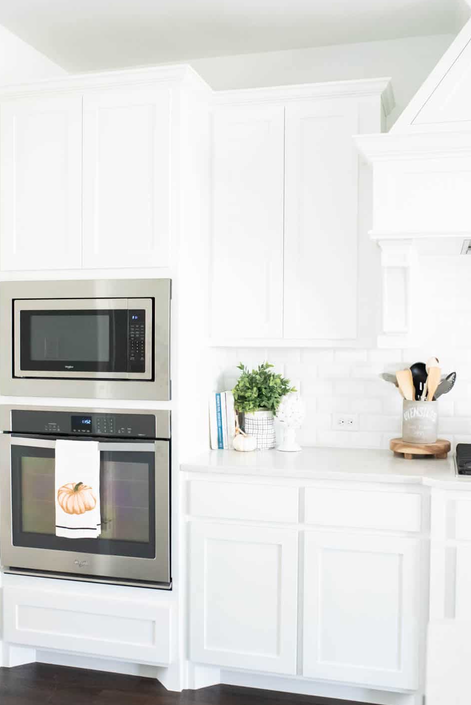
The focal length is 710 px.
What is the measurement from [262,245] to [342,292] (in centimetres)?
41

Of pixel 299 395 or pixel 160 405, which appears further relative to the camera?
pixel 299 395

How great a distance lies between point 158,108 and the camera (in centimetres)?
278

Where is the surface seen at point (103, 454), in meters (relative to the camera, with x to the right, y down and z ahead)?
(-0.53, 0.41, 2.82)

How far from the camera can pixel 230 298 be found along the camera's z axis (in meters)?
3.11

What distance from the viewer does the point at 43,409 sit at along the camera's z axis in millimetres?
2898

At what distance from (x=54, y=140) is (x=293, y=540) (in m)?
1.86

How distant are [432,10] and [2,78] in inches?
71.5

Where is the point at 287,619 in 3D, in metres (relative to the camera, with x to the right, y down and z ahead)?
(0.20, 1.02, 2.69)

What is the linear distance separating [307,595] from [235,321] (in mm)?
1180

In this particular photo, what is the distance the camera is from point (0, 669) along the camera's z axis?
2.97m

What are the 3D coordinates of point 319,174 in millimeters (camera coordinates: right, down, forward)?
(356, -757, 3013)

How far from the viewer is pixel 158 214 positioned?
2.78 metres

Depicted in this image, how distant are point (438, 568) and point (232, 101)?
209 centimetres

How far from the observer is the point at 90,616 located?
2.86m

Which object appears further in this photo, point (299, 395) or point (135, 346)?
point (299, 395)

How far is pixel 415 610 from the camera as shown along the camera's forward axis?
2550 mm

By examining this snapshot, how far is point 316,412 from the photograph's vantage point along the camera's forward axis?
3.28m

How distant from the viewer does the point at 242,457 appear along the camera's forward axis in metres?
2.92

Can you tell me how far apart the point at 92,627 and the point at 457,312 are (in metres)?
2.04

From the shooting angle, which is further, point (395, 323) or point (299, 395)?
point (299, 395)
